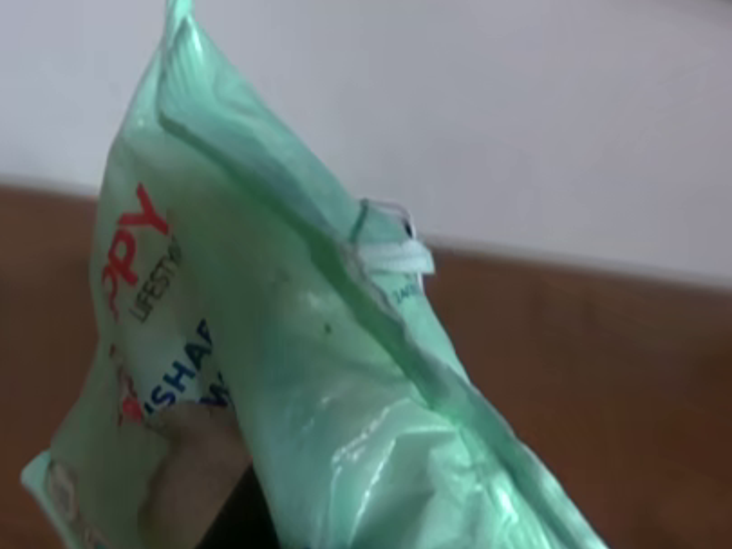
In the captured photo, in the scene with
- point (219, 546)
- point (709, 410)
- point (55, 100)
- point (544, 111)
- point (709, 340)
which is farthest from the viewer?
point (709, 340)

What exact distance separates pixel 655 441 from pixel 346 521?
27.78 inches

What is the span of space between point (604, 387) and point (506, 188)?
25.5 centimetres

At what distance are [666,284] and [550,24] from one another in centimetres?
49.7

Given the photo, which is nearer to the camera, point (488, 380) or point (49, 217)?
point (49, 217)

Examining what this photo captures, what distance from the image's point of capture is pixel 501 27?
543 mm

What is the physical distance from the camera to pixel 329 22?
504 millimetres

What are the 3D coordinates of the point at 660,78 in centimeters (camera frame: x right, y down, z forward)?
(30.1, -20.2, 62.3)

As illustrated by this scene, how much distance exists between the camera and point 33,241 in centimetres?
52.6

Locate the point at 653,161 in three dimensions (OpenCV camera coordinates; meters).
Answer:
(0.336, -0.134, 0.717)

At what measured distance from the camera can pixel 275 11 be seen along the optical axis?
1.600ft

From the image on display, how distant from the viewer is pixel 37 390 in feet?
1.465

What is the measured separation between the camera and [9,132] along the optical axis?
1.715 feet

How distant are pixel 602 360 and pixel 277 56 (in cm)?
51.4

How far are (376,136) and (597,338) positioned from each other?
1.247 ft

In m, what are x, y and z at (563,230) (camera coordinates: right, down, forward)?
(0.253, -0.058, 0.786)

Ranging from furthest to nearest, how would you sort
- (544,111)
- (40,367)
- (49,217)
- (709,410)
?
(709,410)
(544,111)
(49,217)
(40,367)

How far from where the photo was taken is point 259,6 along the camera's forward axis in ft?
1.581

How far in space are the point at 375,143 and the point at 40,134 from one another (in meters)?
0.331

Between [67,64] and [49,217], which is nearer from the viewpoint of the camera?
[67,64]

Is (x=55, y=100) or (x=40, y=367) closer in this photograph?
(x=40, y=367)

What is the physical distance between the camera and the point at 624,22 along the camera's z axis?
56.4cm

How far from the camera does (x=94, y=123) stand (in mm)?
534
